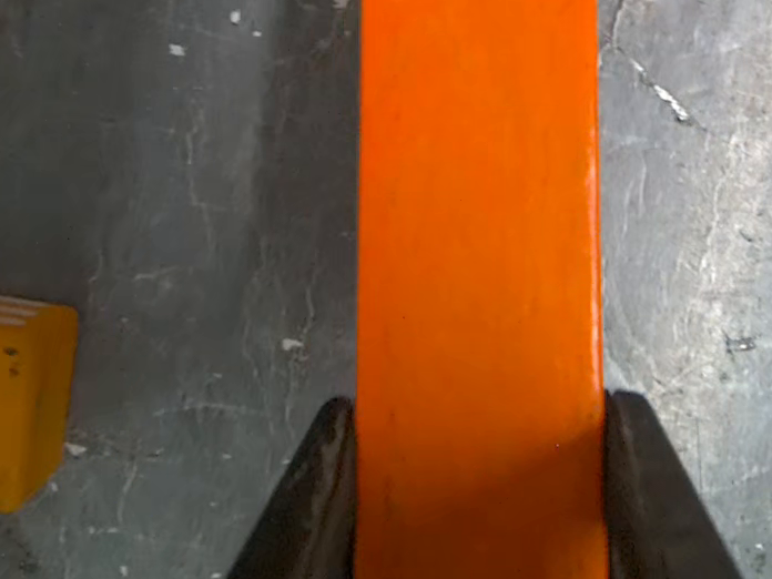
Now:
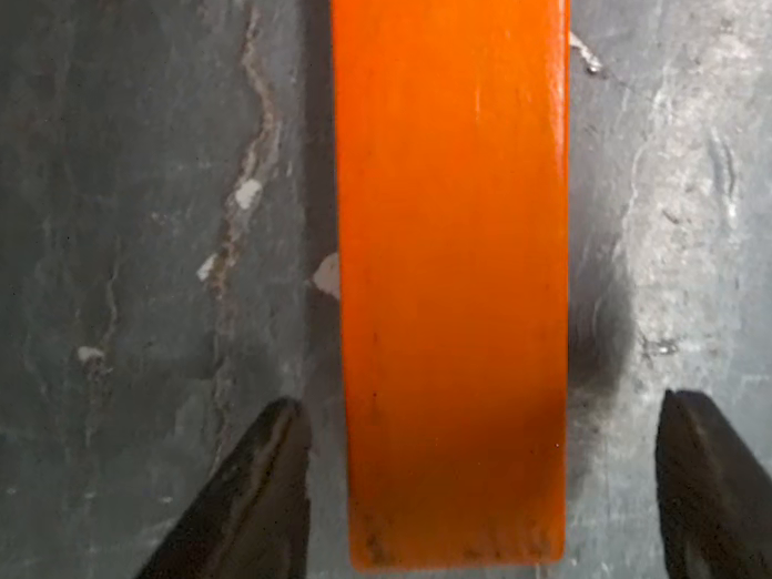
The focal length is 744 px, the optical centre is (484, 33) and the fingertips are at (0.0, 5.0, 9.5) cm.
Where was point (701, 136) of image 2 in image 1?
[768, 171]
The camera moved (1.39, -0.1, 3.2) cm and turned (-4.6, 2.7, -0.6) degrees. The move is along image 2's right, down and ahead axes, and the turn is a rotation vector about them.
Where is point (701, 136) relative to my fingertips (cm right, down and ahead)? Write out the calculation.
Match in image 1: (768, 171)
Lens distortion: small, but non-square pixels can throw off triangulation
Depth ≈ 10.6 cm
Right of the camera = (x - centre x) · depth / focal length = (701 - 484) · 10.6 / 744 = 3.1 cm
Down from the camera = (y - centre y) · depth / focal length = (136 - 33) · 10.6 / 744 = 1.5 cm
From the fingertips = (right, down, depth) - fingertips = (3.1, 1.5, 10.6) - (0.0, 5.0, 9.5) = (3.1, -3.5, 1.1) cm
Between the fingers? no
